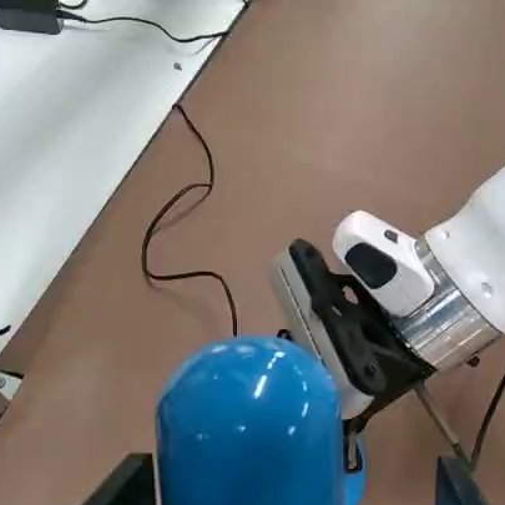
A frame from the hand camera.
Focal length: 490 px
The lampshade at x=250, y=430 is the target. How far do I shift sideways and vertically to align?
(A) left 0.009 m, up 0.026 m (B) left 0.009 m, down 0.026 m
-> (A) left 0.009 m, up 0.026 m
